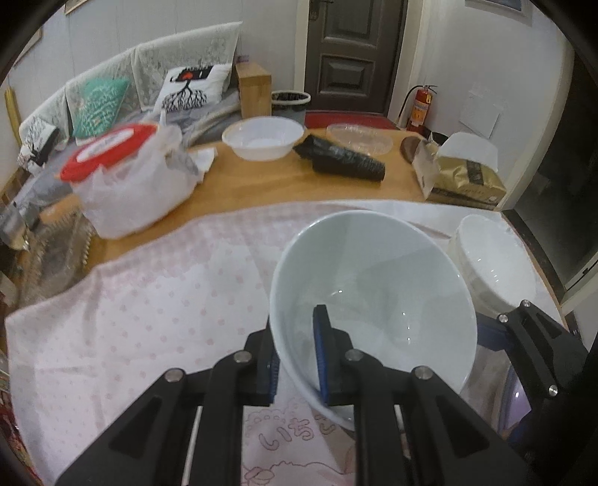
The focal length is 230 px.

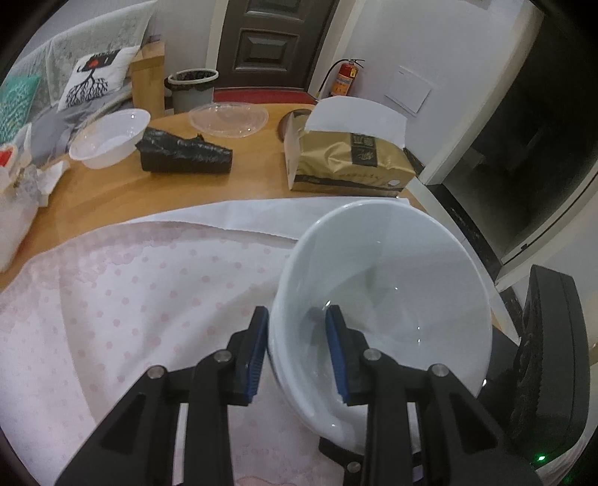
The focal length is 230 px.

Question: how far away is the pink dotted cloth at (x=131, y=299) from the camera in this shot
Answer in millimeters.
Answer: 159mm

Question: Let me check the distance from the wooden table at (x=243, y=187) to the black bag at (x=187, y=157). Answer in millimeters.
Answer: 78mm

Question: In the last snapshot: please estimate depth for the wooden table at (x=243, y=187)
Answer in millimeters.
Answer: 261mm

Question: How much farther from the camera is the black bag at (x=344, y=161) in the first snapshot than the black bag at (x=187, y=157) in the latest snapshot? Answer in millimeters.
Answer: 90mm

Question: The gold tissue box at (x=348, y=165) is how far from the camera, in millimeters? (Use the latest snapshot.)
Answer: 240mm

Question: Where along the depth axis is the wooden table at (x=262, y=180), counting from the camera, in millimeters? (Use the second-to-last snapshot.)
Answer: 326mm

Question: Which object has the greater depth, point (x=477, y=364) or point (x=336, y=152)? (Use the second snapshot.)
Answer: Point (x=336, y=152)

